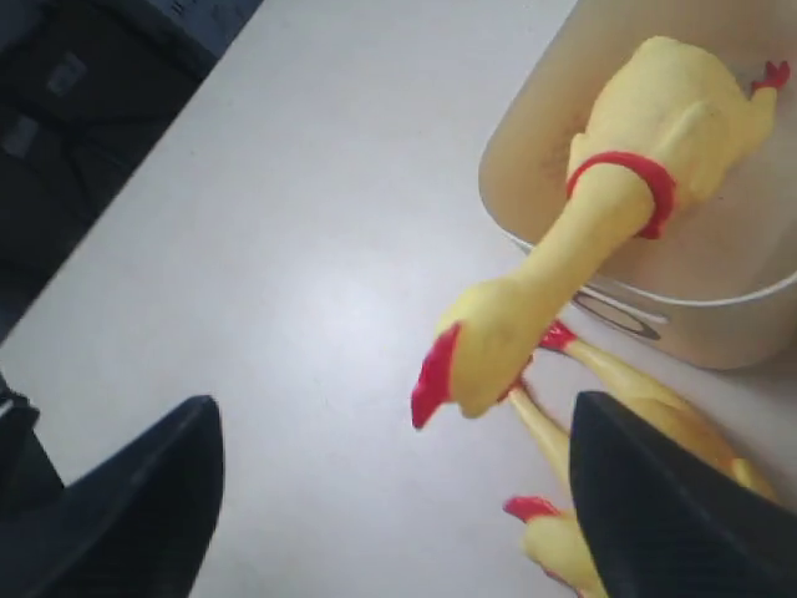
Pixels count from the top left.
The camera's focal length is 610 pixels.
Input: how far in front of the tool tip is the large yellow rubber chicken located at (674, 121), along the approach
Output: 0.208 m
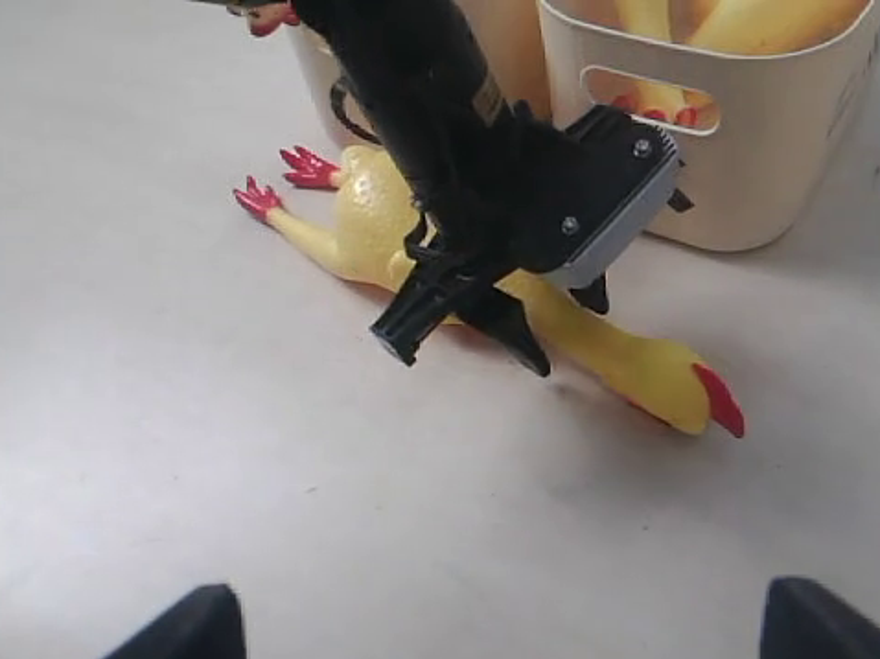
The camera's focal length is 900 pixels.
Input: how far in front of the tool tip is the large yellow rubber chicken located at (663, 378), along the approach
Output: 0.318 m
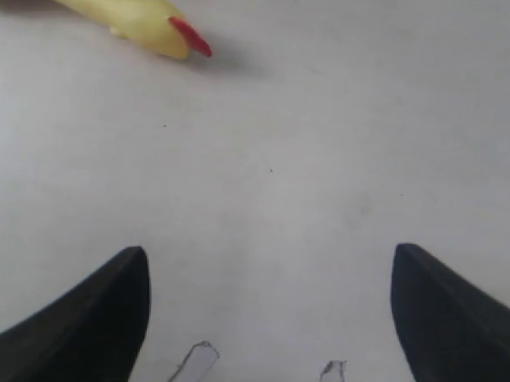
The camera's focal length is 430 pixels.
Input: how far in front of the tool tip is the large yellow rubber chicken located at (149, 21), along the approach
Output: 0.213 m
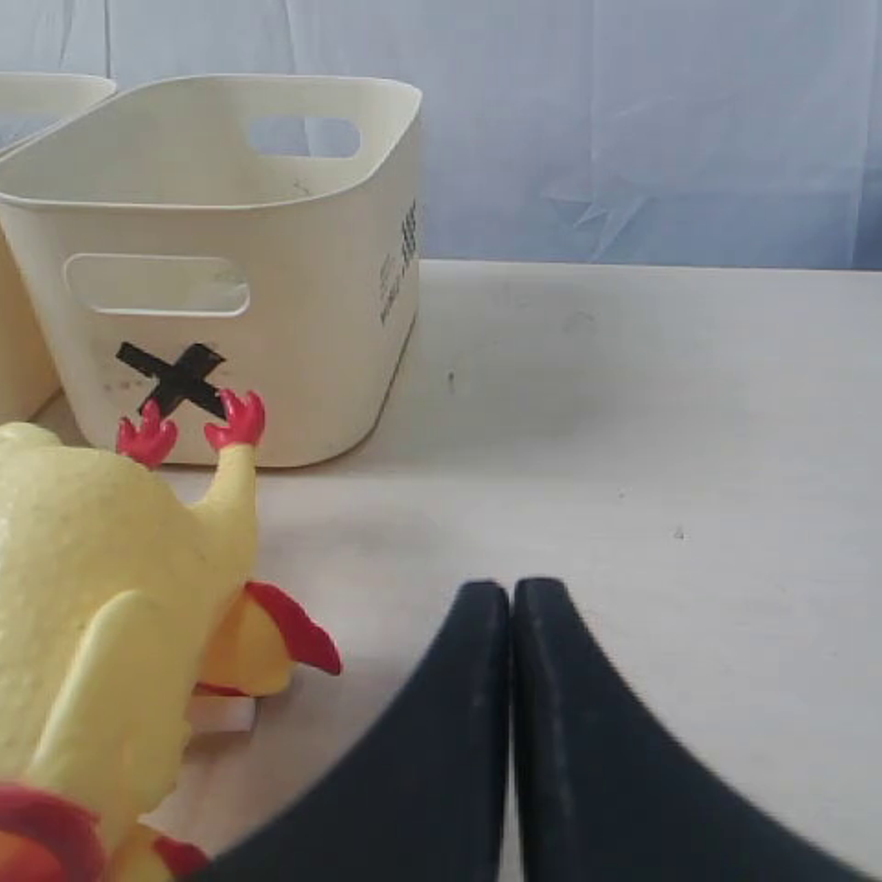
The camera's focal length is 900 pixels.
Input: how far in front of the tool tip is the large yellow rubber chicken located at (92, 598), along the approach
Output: 0.098 m
